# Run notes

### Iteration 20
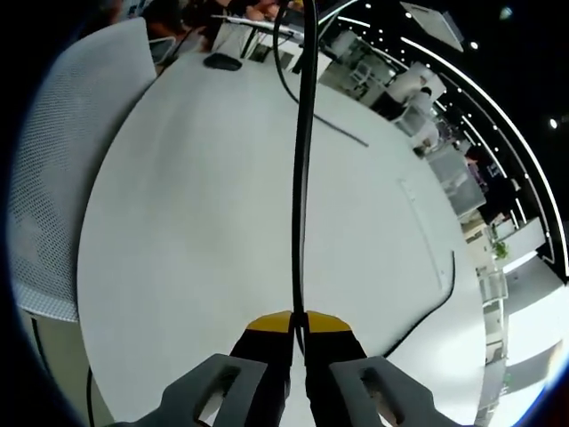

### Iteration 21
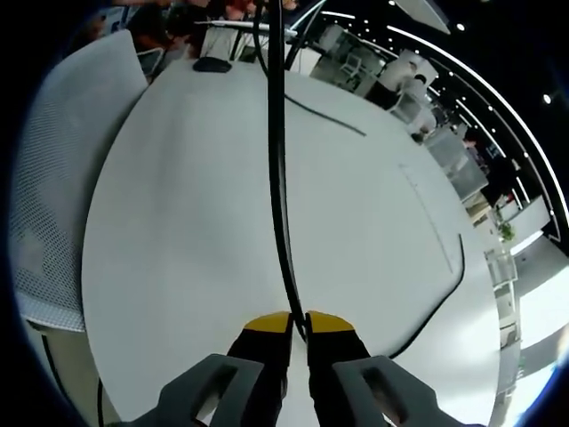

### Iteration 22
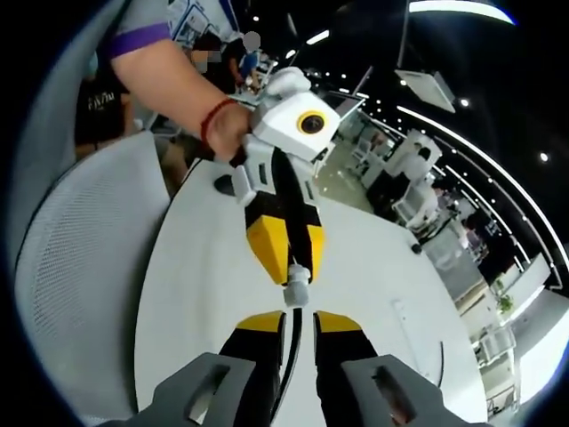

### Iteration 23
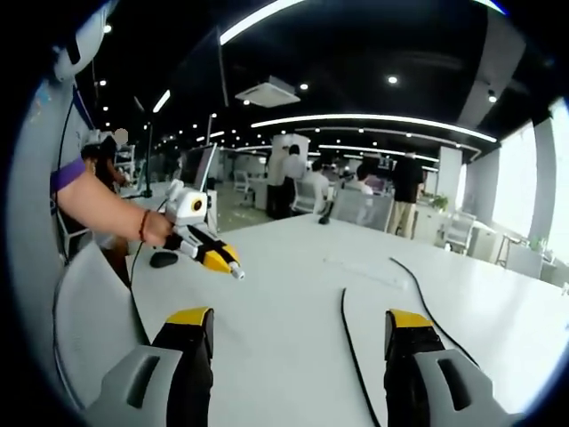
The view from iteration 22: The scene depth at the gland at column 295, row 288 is 12 cm.
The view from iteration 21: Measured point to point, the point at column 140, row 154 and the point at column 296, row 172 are 20 cm apart.
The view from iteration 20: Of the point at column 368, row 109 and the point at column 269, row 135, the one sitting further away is the point at column 368, row 109.
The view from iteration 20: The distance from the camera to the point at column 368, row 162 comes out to 37 cm.
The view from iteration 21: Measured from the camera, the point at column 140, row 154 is 16 cm away.
